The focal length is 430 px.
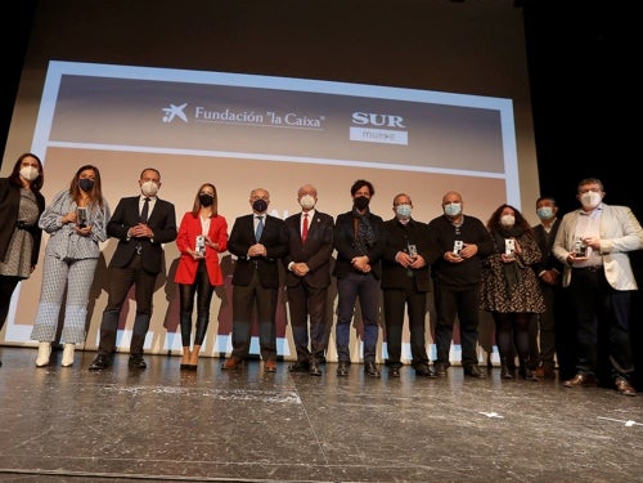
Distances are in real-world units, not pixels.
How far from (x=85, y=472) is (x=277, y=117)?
3.98 m

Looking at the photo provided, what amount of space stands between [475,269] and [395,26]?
3.11 m

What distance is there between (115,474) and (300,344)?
2313 millimetres

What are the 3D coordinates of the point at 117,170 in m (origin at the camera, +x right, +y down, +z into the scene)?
(-2.07, -0.72, 4.26)

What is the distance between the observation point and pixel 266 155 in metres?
4.49

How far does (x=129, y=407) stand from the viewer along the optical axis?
1.88 meters

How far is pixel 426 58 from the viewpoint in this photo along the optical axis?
5.07 meters

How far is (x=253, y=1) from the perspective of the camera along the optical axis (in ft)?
16.1

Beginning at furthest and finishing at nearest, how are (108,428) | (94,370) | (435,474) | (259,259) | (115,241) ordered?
(115,241) > (259,259) > (94,370) > (108,428) > (435,474)

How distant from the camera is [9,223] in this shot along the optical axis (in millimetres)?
2882

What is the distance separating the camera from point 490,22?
17.4ft

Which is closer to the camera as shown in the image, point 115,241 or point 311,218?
point 311,218

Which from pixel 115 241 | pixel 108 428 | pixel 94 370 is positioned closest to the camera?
pixel 108 428

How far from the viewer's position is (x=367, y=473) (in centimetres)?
130

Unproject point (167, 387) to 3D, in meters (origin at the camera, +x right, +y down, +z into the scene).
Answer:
(-0.88, 0.83, 2.41)

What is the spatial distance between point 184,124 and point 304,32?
1.75m

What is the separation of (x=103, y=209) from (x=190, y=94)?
1.91 meters

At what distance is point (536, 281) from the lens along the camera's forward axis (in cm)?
372

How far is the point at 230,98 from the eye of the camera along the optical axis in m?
4.60

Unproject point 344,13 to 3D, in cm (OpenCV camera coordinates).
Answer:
(25, -265, 503)

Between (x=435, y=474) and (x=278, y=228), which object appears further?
(x=278, y=228)

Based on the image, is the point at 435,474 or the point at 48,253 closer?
the point at 435,474

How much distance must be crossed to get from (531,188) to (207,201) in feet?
11.7
